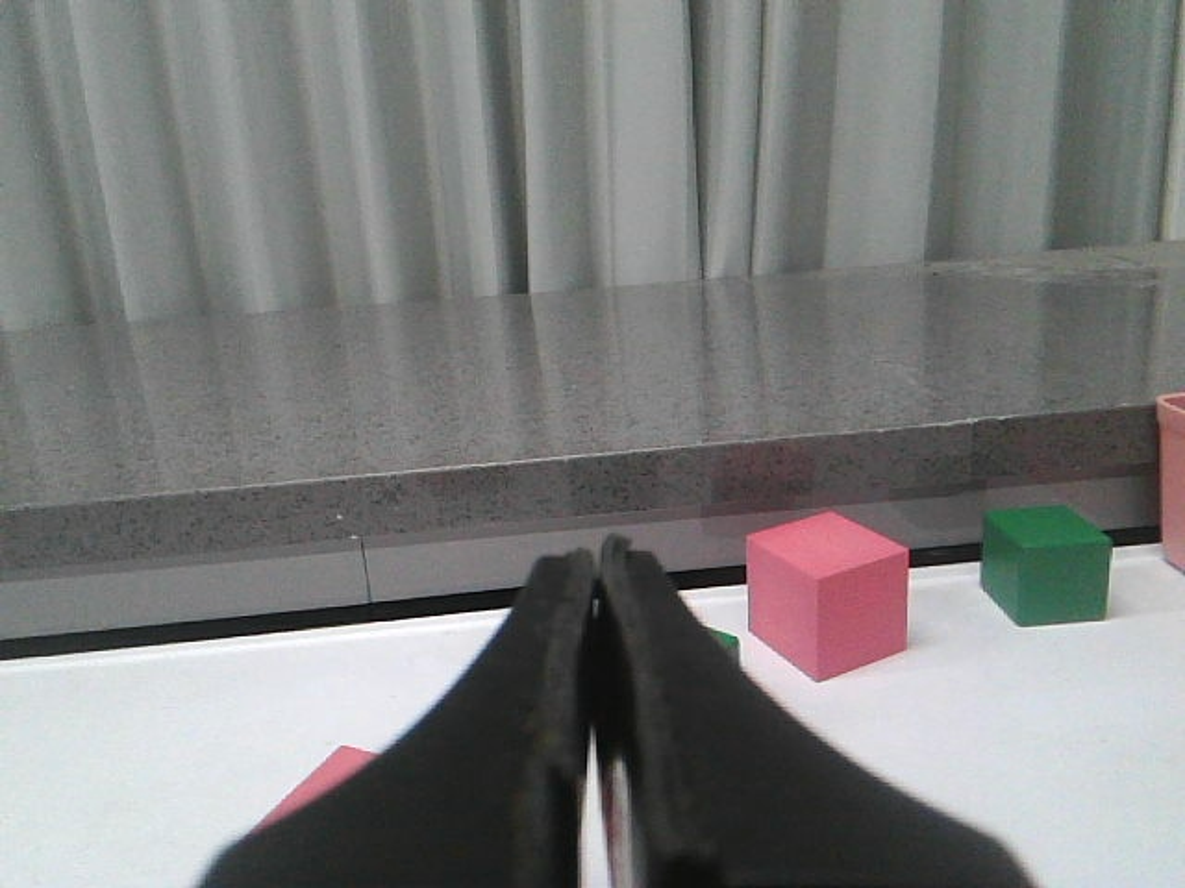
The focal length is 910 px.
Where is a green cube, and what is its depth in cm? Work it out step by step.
Pixel: (1047, 559)
Edges: (1047, 507), (1047, 624)
Size in pixels = 624 − 507 = 117 px
True size ≈ 6.6 cm
Depth = focal length × true size / size in pixels = 910 × 6.6 / 117 = 51.3 cm
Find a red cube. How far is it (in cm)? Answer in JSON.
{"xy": [828, 581], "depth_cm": 45.2}
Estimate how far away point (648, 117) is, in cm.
109.3
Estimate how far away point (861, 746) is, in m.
0.418
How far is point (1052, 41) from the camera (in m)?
1.110
